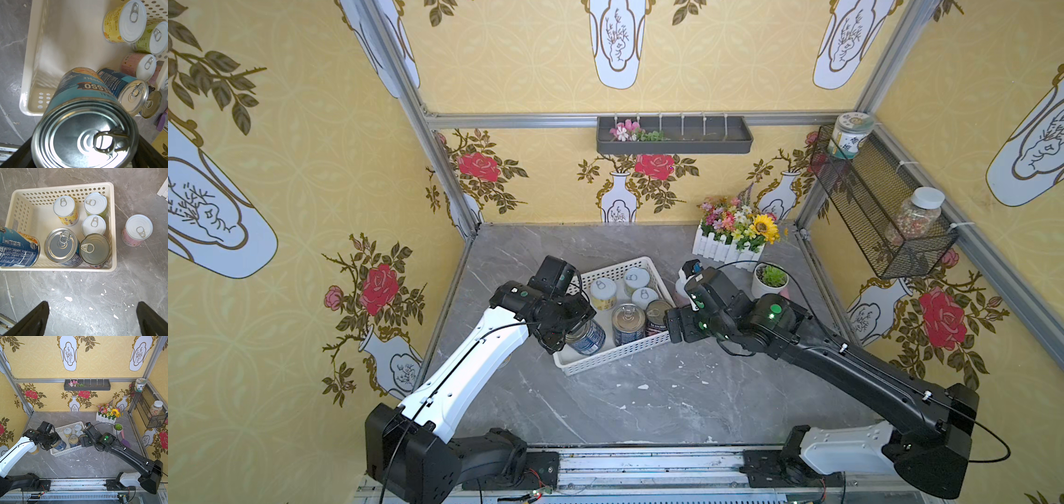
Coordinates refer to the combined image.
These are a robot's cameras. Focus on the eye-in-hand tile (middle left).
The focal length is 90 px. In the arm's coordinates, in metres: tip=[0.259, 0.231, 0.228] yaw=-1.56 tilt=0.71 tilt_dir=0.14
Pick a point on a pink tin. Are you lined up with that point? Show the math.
Pink tin: at (137, 228)
Where the gripper would land if it went straight down: (97, 286)
Error right in the picture ~ 0.119 m
Error up in the picture ~ 0.155 m
Picture right, in the arm's axes = (cos(yaw), sin(yaw)) = (cos(-1.56), sin(-1.56)) = (0.011, -1.000)
Picture up, in the arm's axes = (-sin(yaw), cos(yaw)) = (1.000, 0.011)
Move = error right * picture right + error up * picture up = 0.119 * (0.011, -1.000) + 0.155 * (1.000, 0.011) = (0.156, -0.117) m
New position = tip + move = (0.259, 0.231) + (0.156, -0.117) = (0.415, 0.114) m
Distance to move = sqrt(0.156**2 + (-0.117)**2) = 0.195 m
Lined up (within 0.02 m)? 0.195 >= 0.02, so no
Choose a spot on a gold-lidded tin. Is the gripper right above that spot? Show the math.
Gold-lidded tin: at (94, 248)
Where the gripper would land if it went straight down: (97, 286)
Error right in the picture ~ -0.002 m
Error up in the picture ~ 0.089 m
Picture right, in the arm's axes = (cos(yaw), sin(yaw)) = (cos(-1.56), sin(-1.56)) = (0.011, -1.000)
Picture up, in the arm's axes = (-sin(yaw), cos(yaw)) = (1.000, 0.011)
Move = error right * picture right + error up * picture up = -0.002 * (0.011, -1.000) + 0.089 * (1.000, 0.011) = (0.089, 0.003) m
New position = tip + move = (0.259, 0.231) + (0.089, 0.003) = (0.348, 0.234) m
Distance to move = sqrt(0.089**2 + 0.003**2) = 0.089 m
Lined up (within 0.02 m)? 0.089 >= 0.02, so no
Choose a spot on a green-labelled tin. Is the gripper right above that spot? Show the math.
Green-labelled tin: at (95, 204)
Where the gripper would land if it went straight down: (97, 286)
Error right in the picture ~ -0.001 m
Error up in the picture ~ 0.241 m
Picture right, in the arm's axes = (cos(yaw), sin(yaw)) = (cos(-1.56), sin(-1.56)) = (0.011, -1.000)
Picture up, in the arm's axes = (-sin(yaw), cos(yaw)) = (1.000, 0.011)
Move = error right * picture right + error up * picture up = -0.001 * (0.011, -1.000) + 0.241 * (1.000, 0.011) = (0.241, 0.004) m
New position = tip + move = (0.259, 0.231) + (0.241, 0.004) = (0.500, 0.235) m
Distance to move = sqrt(0.241**2 + 0.004**2) = 0.241 m
Lined up (within 0.02 m)? 0.241 >= 0.02, so no
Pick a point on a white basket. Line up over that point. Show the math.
White basket: at (55, 268)
Where the gripper would land if it went straight down: (97, 286)
Error right in the picture ~ -0.111 m
Error up in the picture ~ 0.047 m
Picture right, in the arm's axes = (cos(yaw), sin(yaw)) = (cos(-1.56), sin(-1.56)) = (0.011, -1.000)
Picture up, in the arm's axes = (-sin(yaw), cos(yaw)) = (1.000, 0.011)
Move = error right * picture right + error up * picture up = -0.111 * (0.011, -1.000) + 0.047 * (1.000, 0.011) = (0.046, 0.112) m
New position = tip + move = (0.259, 0.231) + (0.046, 0.112) = (0.305, 0.343) m
Distance to move = sqrt(0.046**2 + 0.112**2) = 0.121 m
Already lined up (within 0.02 m)? 0.121 >= 0.02, so no
